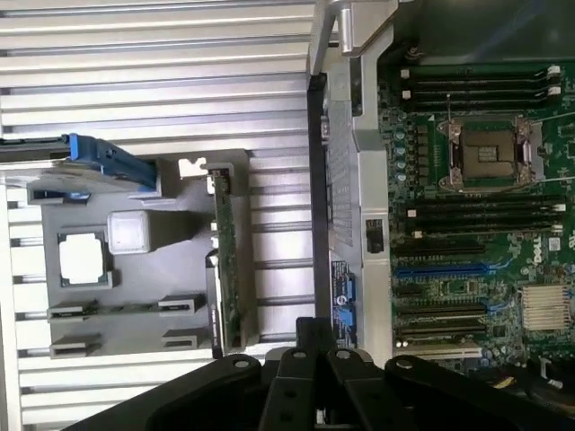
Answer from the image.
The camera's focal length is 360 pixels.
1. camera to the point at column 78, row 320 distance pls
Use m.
0.344 m
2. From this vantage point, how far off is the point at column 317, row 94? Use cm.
35.5 cm
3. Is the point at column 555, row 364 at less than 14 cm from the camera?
nope
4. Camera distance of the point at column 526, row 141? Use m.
0.349 m
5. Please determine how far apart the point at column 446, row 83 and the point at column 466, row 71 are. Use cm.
2.4 cm
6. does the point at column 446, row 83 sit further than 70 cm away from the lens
nope
